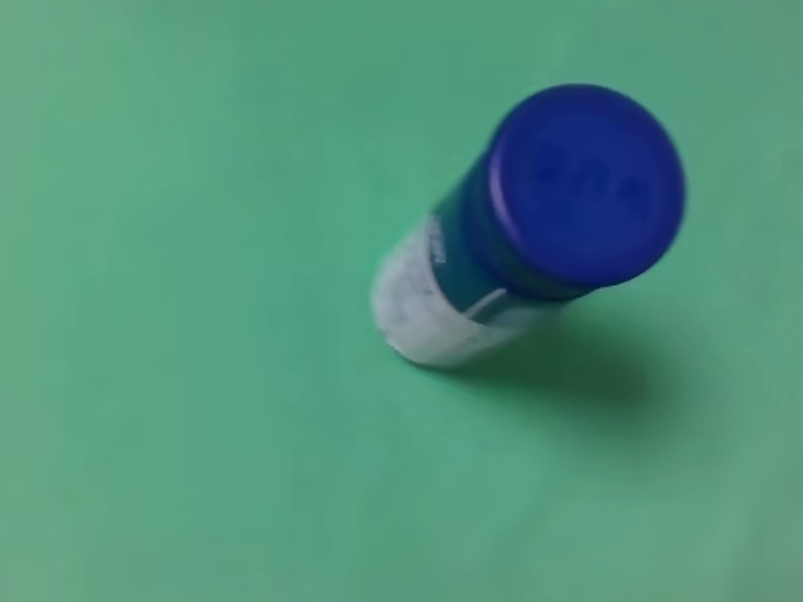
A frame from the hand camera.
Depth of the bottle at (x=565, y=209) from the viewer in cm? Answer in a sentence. In this image, the depth of the bottle at (x=565, y=209) is roughly 24.3 centimetres.
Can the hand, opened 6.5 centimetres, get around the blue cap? yes
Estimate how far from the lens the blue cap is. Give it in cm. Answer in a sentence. Judging by eye, the blue cap is 24.7 centimetres from the camera.
